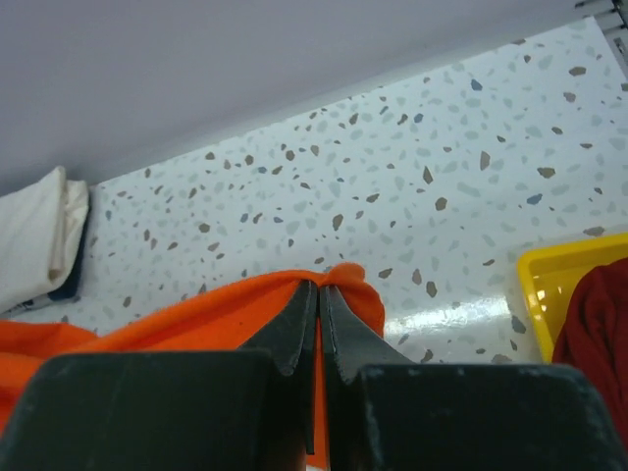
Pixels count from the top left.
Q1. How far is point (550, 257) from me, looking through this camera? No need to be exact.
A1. 39 cm

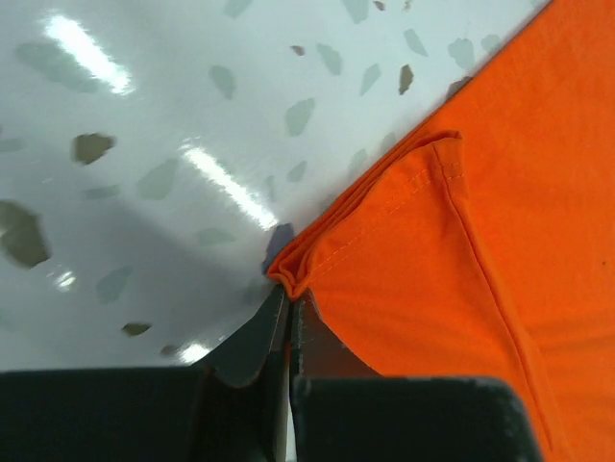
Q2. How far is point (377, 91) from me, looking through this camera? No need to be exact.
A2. 16 cm

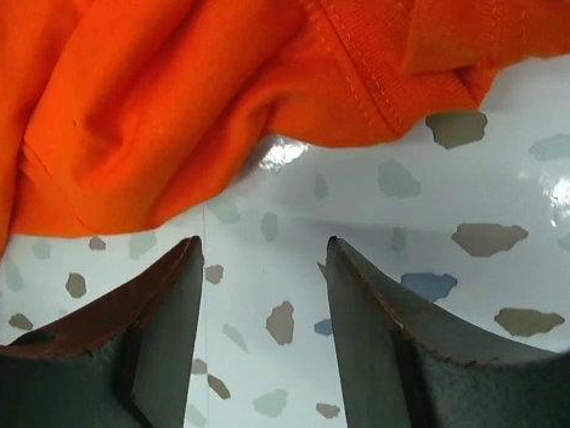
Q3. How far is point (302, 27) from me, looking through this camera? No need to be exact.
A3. 13 cm

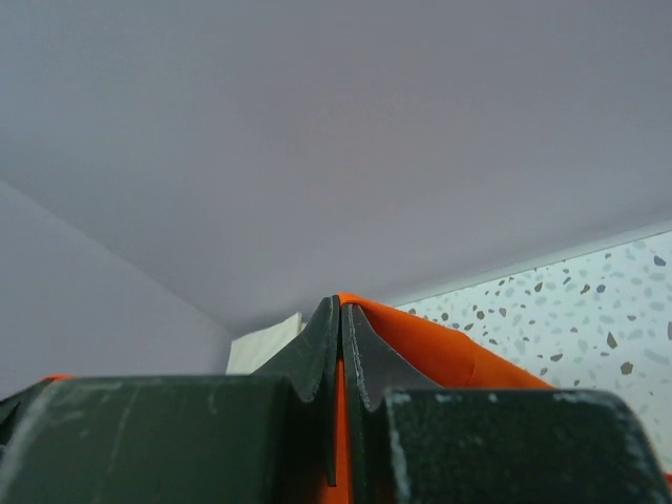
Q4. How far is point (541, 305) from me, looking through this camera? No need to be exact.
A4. 69 cm

